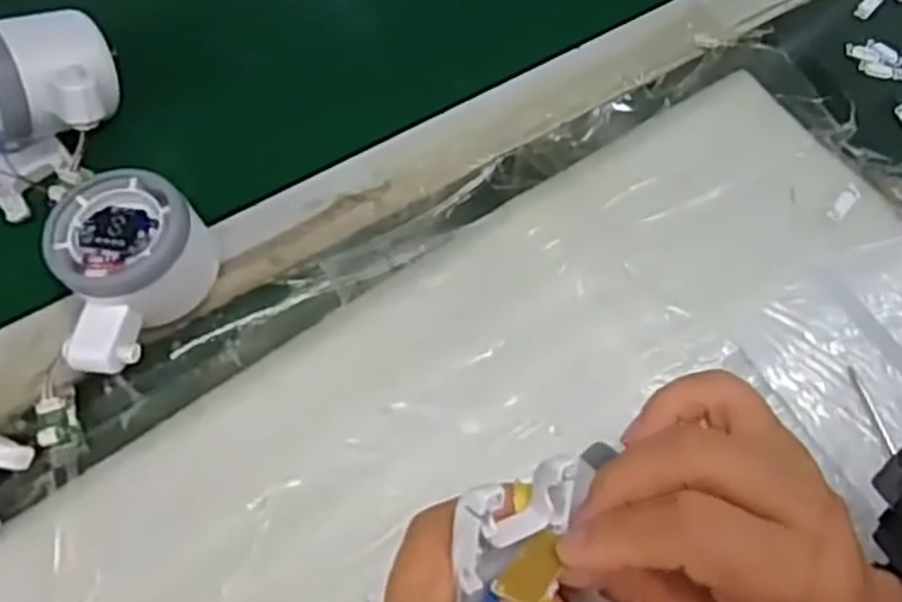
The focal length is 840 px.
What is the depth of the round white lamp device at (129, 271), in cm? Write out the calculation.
Edge pixels: (119, 169), (119, 373)
Actual span ≈ 9.2 cm
Span in the image = 373 − 169 = 204 px
Depth = focal length × actual span / span in the image = 840 × 9.2 / 204 = 37.9 cm
